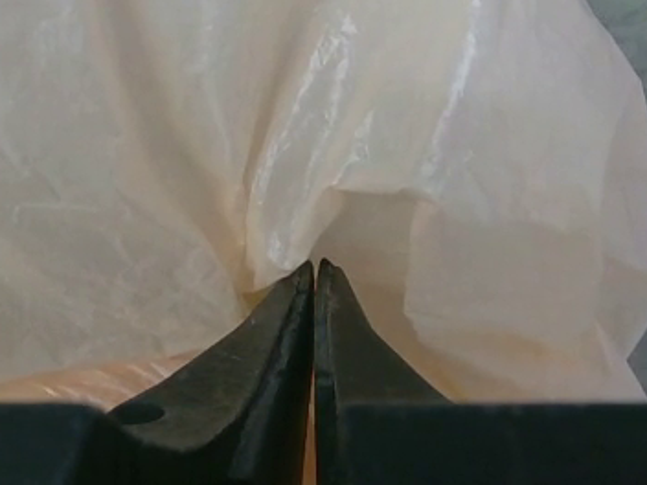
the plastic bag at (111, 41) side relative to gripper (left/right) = left
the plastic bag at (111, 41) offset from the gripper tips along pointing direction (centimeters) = 8
